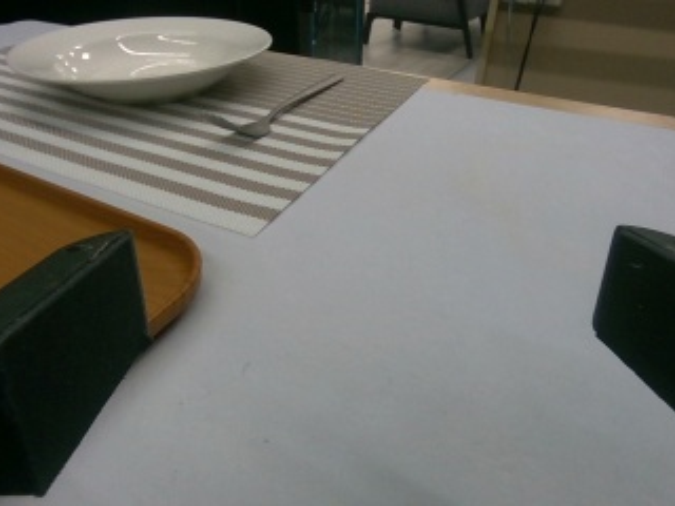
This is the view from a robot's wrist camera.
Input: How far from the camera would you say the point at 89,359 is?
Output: 7.0 cm.
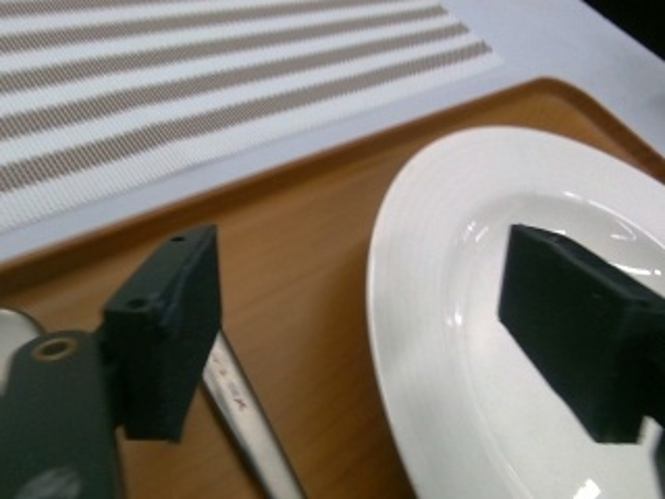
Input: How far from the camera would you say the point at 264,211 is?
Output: 17.3 cm.
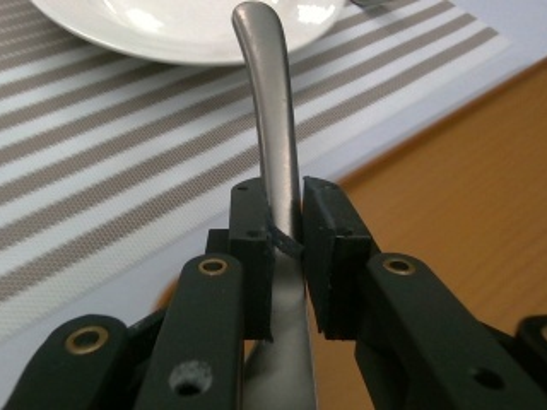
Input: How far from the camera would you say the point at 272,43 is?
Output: 11.4 cm.
